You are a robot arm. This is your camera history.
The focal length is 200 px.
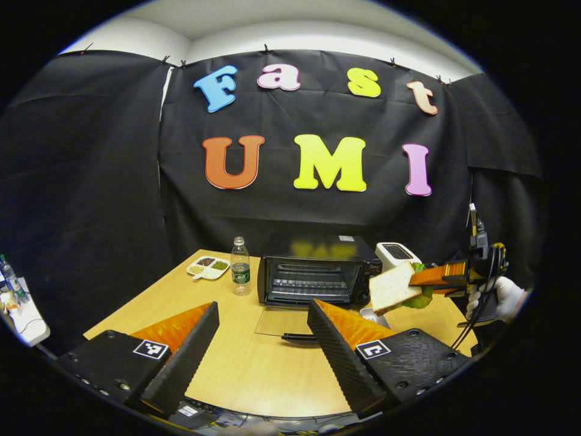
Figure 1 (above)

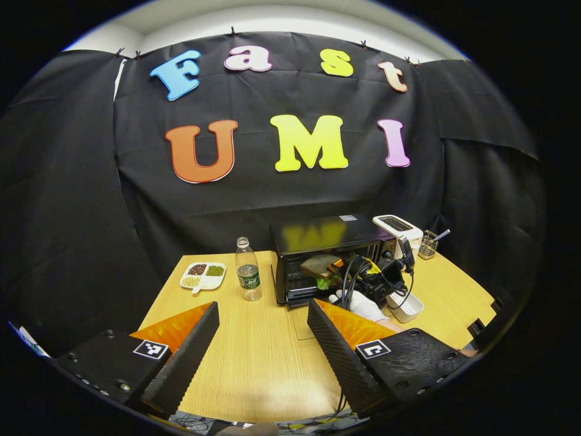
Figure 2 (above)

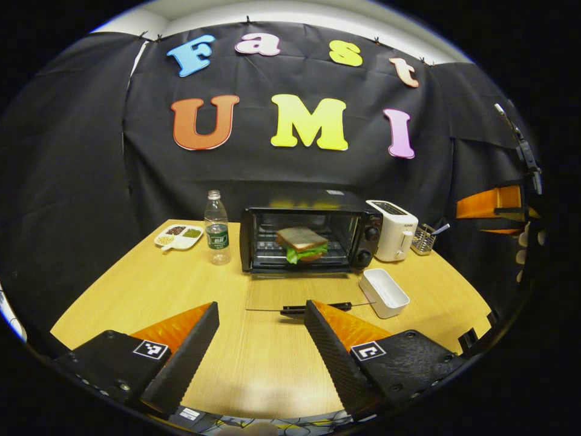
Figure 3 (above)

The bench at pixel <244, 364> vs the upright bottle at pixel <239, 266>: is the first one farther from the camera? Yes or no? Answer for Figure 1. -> No.
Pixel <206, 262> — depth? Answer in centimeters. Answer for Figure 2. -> 62.6 cm.
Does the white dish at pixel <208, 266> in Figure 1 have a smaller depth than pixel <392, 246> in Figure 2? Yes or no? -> No.
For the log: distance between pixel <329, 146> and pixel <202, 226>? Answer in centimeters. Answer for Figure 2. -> 66.4 cm.
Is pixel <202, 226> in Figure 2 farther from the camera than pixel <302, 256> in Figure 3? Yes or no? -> Yes.
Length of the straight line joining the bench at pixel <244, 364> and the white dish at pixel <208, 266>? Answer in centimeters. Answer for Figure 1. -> 45.2 cm.
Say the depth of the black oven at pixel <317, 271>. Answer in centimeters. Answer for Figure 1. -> 64.0 cm.
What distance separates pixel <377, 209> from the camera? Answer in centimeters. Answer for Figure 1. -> 82.9 cm.
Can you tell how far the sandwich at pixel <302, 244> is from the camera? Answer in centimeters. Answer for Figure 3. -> 44.7 cm.
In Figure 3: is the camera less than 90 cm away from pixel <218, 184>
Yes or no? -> Yes.
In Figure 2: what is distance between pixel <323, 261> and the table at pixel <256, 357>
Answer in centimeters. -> 30.2 cm.
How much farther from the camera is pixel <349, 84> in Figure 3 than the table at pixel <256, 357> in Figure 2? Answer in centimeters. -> 36.4 cm.
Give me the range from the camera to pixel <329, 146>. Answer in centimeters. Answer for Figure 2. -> 77.3 cm.
